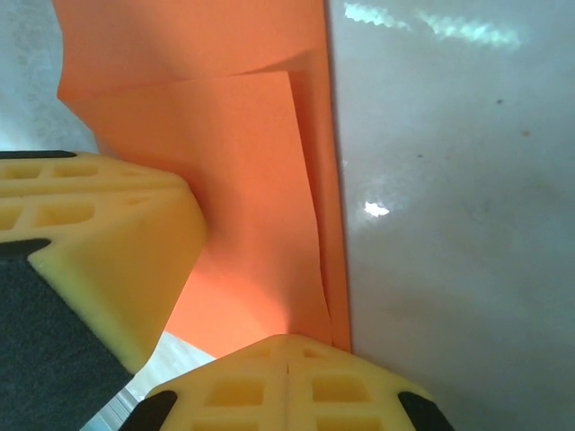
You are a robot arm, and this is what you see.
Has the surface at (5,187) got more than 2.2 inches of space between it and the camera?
Yep
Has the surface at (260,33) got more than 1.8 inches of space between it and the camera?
Yep
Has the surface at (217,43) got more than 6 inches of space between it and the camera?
Nope
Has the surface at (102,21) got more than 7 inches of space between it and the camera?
Nope
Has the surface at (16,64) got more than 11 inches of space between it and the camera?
Nope
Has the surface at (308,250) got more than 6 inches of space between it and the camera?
Nope
